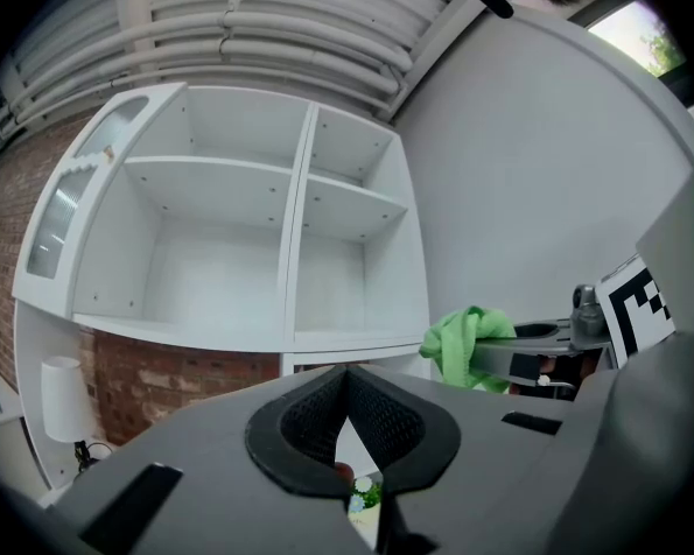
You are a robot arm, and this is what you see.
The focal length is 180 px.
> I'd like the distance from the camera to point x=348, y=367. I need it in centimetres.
About 10.1 cm from the camera.
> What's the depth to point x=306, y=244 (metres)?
Looks like 0.540 m.
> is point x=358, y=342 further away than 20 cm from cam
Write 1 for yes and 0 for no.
1
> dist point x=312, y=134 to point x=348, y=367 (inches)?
Around 18.8 in.
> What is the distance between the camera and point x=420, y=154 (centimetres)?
That's 84.3 cm.
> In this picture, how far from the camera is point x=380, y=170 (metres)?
It's 0.563 m away.
